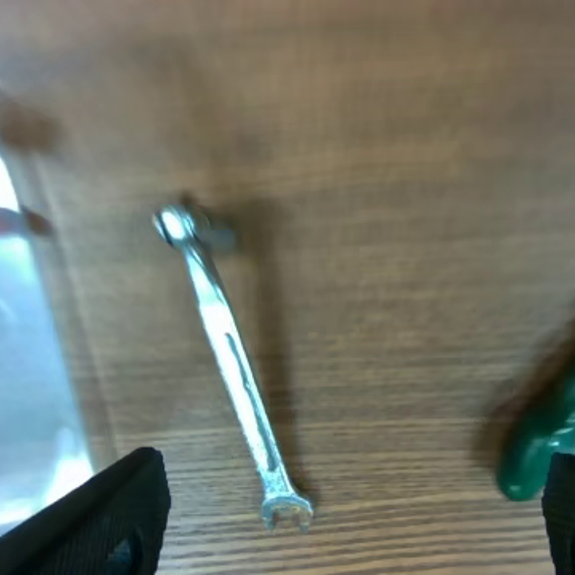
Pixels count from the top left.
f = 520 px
1. How far forward, along the gripper's axis, is the screwdriver from the tips of the jaws?
Options: 16 cm | 8 cm | 4 cm | 2 cm
8 cm
2. left or right for the screwdriver
Options: left | right
right
